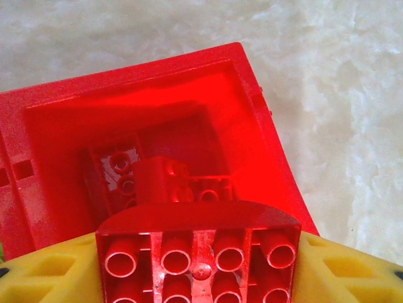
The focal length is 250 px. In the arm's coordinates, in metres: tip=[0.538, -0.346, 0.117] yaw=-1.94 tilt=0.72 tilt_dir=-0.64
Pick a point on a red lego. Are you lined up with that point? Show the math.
Red lego: at (198, 253)
Going straight down, the gripper lands at: (199, 244)
Gap right in the image ~ -0.005 m
Gap up in the image ~ 0.000 m
Image right, in the arm's axes = (cos(yaw), sin(yaw)) = (cos(-1.94), sin(-1.94)) = (-0.361, -0.933)
Image up, in the arm's axes = (-sin(yaw), cos(yaw)) = (0.933, -0.361)
Move = gap right * image right + gap up * image up = -0.005 * (-0.361, -0.933) + 0.000 * (0.933, -0.361) = (0.002, 0.005) m
Goal = tip + move = (0.538, -0.346) + (0.002, 0.005) = (0.540, -0.341) m
Length of the move = sqrt(0.002**2 + 0.005**2) = 0.005 m
Lined up (within 0.02 m)? 0.005 < 0.02, so yes
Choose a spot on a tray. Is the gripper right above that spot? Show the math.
Tray: at (270, 158)
Going straight down, the gripper lands at: (199, 244)
Gap right in the image ~ 0.041 m
Gap up in the image ~ 0.038 m
Image right, in the arm's axes = (cos(yaw), sin(yaw)) = (cos(-1.94), sin(-1.94)) = (-0.361, -0.933)
Image up, in the arm's axes = (-sin(yaw), cos(yaw)) = (0.933, -0.361)
Move = gap right * image right + gap up * image up = 0.041 * (-0.361, -0.933) + 0.038 * (0.933, -0.361) = (0.021, -0.052) m
Goal = tip + move = (0.538, -0.346) + (0.021, -0.052) = (0.559, -0.398) m
Length of the move = sqrt(0.021**2 + (-0.052)**2) = 0.056 m
Lined up (within 0.02 m)? 0.056 >= 0.02, so no
